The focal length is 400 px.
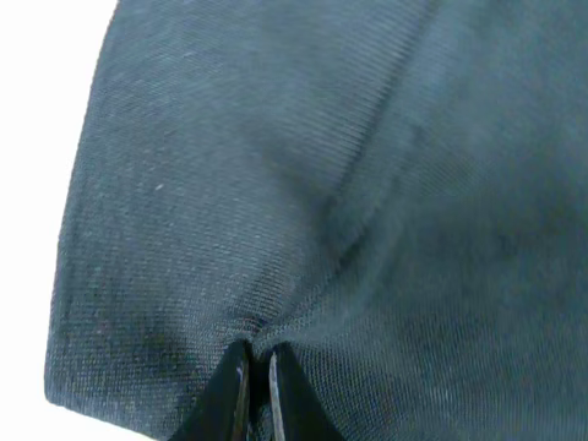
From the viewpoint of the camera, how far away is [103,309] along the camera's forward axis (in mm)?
91

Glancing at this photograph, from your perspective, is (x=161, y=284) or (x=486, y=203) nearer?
(x=161, y=284)

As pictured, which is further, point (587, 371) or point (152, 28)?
point (587, 371)

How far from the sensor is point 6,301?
0.300 feet

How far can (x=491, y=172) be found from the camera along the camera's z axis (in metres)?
0.117

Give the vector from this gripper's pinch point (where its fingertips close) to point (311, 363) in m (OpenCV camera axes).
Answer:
(0.013, 0.001, 0.004)

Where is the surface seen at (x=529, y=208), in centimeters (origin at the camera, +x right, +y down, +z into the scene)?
(6.7, -0.3, 11.8)

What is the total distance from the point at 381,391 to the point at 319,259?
3.7cm

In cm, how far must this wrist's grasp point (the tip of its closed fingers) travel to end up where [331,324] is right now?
2.1

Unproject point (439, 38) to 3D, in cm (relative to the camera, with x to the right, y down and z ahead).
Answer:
(3.9, -5.0, 11.2)

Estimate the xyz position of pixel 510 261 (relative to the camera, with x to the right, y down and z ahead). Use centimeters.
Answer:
(6.0, 1.2, 11.6)

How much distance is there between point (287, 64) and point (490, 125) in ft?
0.198

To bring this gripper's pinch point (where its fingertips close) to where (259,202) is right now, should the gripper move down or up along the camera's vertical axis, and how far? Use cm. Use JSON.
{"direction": "up", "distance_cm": 3.8}

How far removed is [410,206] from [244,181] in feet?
0.151

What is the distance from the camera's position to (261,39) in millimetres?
101

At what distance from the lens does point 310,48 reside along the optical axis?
0.341 ft

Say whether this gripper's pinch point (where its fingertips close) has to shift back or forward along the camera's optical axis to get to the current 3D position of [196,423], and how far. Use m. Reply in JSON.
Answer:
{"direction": "back", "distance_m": 0.036}

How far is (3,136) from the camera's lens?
89 mm

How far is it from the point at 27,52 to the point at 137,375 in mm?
81

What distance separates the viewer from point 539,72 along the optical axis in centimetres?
12.0

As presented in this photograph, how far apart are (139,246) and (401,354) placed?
7.2 cm

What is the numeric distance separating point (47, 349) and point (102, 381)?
0.016 meters

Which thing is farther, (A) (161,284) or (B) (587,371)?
(B) (587,371)

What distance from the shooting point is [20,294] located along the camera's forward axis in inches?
3.61

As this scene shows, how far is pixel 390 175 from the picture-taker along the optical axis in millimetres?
110
